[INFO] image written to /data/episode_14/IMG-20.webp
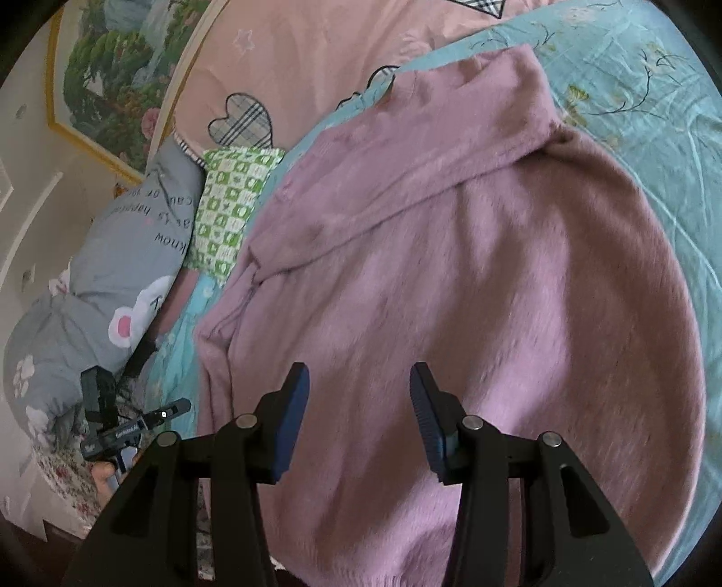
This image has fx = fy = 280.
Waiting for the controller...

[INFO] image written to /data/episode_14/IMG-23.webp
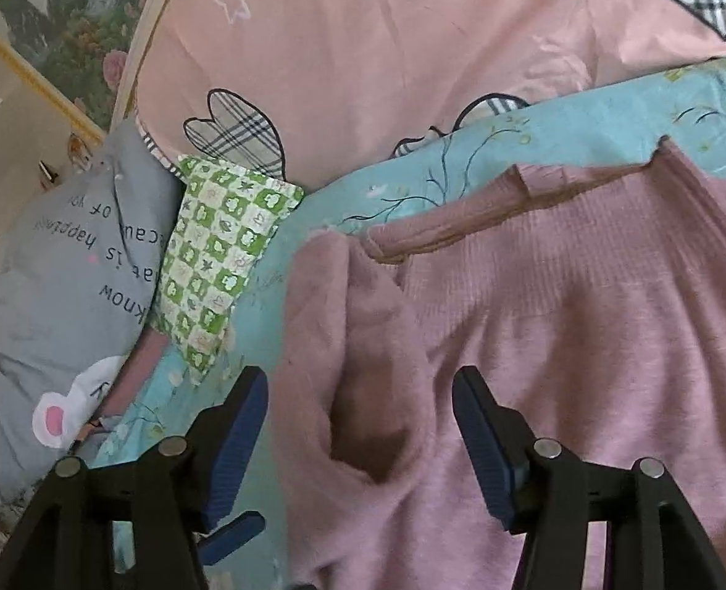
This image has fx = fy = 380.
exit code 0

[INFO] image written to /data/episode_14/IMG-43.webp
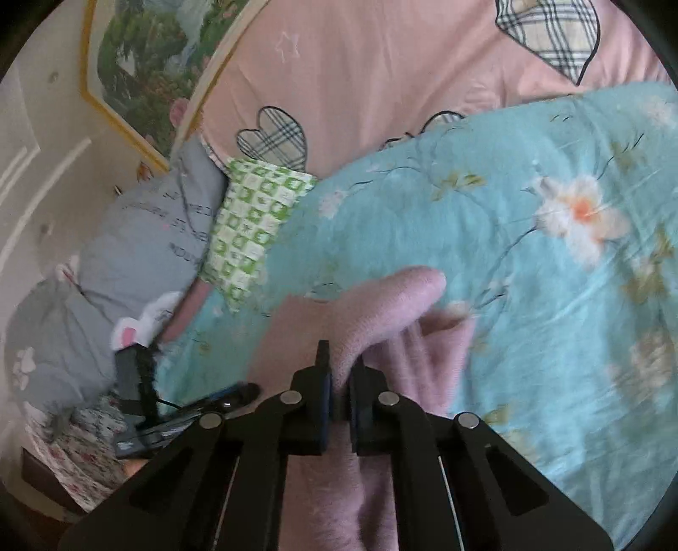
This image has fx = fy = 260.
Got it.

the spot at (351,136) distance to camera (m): 0.434
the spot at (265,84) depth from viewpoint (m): 0.380
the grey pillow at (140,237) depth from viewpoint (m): 0.511
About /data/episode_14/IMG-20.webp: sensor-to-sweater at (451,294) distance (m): 0.173
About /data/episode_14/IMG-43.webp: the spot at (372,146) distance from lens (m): 0.444
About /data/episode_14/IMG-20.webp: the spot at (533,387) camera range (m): 0.108
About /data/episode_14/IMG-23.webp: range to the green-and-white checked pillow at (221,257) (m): 0.570
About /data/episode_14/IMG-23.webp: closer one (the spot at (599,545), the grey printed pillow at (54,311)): spot at (599,545)
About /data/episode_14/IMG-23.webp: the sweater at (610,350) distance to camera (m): 0.149
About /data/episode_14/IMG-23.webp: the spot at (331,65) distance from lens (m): 0.330
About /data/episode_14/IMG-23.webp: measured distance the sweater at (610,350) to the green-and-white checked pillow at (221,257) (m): 0.547
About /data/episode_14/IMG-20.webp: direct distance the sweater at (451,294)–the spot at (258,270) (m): 0.299
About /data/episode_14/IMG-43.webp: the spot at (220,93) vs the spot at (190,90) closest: spot at (220,93)
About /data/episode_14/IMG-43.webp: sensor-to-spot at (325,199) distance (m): 0.486
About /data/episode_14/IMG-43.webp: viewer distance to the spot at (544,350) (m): 0.148
